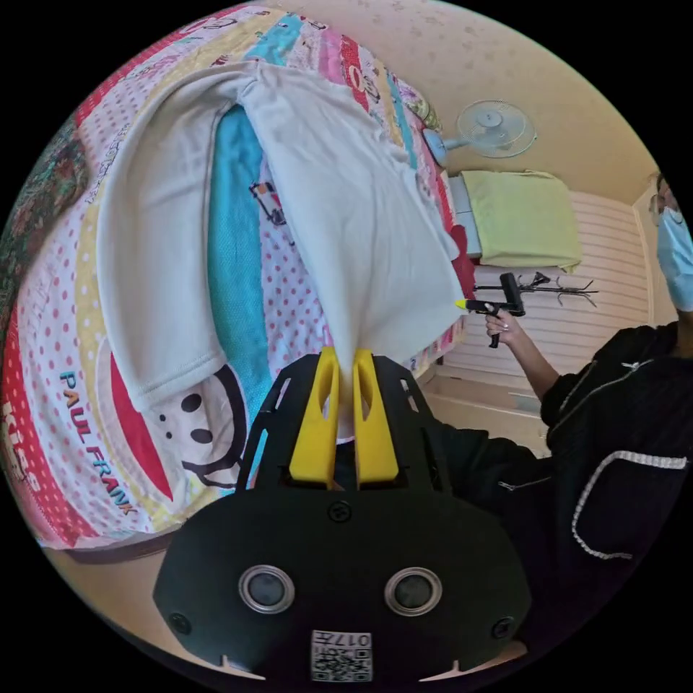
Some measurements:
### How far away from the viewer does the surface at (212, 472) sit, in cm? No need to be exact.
~20cm.

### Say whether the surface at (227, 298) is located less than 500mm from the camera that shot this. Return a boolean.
True

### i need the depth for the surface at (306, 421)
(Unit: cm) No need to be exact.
~8cm.

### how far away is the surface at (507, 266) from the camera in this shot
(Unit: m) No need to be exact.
~1.68m.

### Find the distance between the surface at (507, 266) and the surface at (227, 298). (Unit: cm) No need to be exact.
~254cm.

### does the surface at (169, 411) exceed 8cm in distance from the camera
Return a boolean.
True

